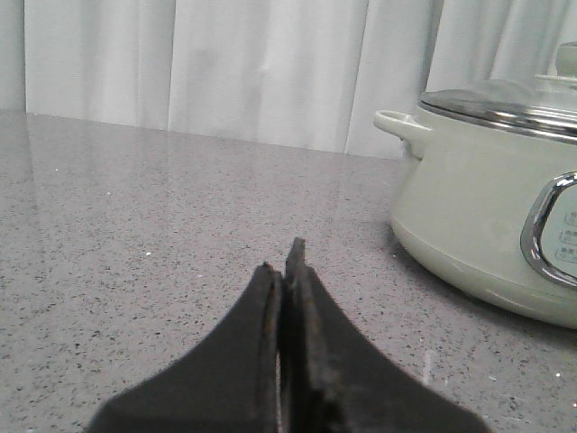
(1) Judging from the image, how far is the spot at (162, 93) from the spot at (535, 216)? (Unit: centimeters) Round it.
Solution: About 63 cm
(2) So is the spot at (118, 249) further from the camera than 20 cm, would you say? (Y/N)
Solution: Y
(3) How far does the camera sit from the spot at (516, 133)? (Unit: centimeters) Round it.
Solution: About 28 cm
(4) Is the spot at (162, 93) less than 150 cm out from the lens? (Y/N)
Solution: Y
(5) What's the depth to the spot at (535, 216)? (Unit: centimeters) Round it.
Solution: About 28 cm
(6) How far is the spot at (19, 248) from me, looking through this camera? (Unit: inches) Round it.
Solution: About 13 in
